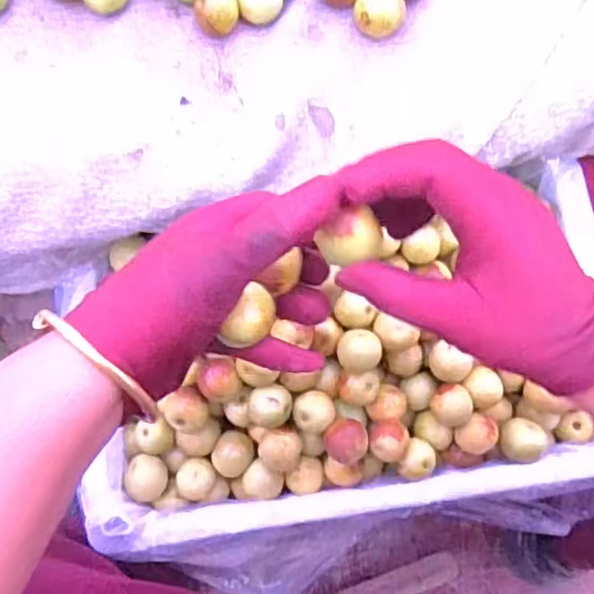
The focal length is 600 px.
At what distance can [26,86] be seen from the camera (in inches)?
14.80

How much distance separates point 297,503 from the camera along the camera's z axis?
441 mm

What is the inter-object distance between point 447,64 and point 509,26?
0.050 meters

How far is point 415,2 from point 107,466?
396 millimetres

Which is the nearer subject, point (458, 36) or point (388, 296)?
point (388, 296)

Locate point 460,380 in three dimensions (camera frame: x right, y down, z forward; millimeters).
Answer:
(123, 62, 454)

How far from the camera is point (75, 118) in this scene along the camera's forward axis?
1.199 ft

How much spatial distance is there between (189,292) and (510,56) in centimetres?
29.9

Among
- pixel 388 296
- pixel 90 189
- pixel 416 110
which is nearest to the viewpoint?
pixel 388 296

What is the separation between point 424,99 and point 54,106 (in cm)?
24.0

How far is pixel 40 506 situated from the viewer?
213mm

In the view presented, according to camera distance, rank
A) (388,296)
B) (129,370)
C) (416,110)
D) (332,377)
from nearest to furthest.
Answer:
(129,370) < (388,296) < (416,110) < (332,377)

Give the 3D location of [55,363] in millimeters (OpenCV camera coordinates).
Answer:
(-90, 24, 222)

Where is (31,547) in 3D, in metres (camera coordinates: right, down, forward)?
(-0.094, 0.089, 0.215)

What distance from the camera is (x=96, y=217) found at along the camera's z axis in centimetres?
37.2

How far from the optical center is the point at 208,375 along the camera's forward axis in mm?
434

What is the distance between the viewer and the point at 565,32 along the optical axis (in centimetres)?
39.7

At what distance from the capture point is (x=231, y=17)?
385mm

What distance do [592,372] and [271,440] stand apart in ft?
0.801

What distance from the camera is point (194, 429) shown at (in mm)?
439

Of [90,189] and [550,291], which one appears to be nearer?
[550,291]

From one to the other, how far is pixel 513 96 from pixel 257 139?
176 mm

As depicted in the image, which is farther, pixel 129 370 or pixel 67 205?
pixel 67 205
